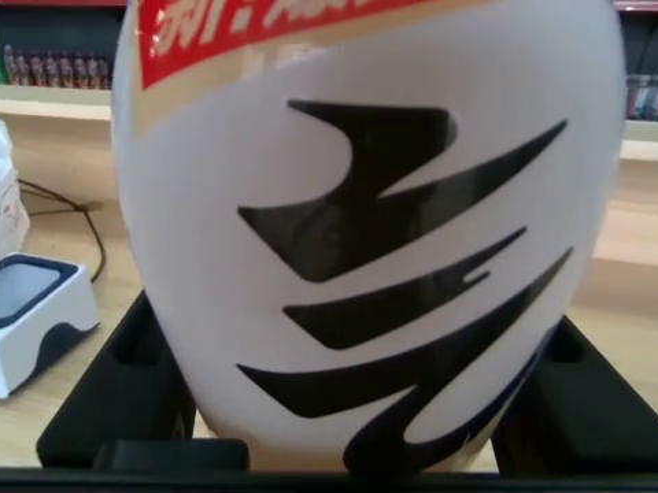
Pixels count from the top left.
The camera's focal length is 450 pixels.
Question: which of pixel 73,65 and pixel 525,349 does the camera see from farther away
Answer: pixel 73,65

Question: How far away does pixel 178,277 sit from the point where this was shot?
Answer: 61 mm

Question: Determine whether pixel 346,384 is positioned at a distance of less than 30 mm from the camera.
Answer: no

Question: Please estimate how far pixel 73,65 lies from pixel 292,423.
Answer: 2362 mm

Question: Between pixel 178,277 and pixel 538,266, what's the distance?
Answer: 48 mm

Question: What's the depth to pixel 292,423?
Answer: 69 mm

